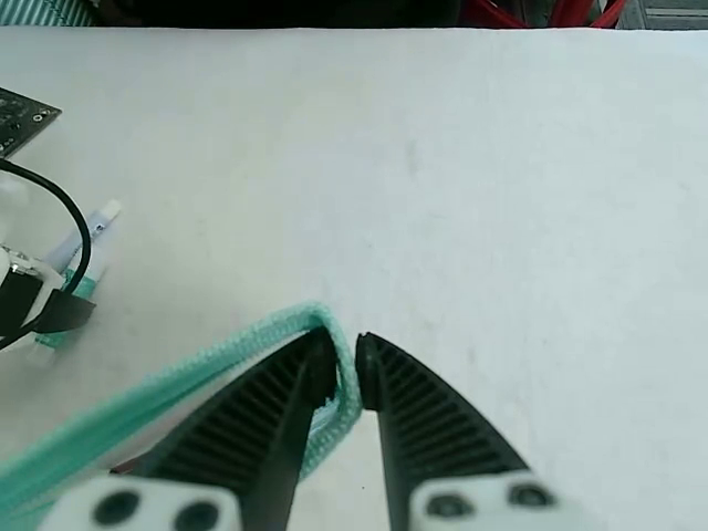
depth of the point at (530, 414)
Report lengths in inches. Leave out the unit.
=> 11.9
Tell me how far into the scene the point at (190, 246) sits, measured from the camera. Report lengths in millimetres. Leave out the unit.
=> 341
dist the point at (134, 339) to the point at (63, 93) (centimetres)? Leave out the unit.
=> 20.7
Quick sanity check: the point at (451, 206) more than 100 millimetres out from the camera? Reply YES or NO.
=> YES
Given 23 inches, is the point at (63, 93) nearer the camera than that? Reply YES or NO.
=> YES
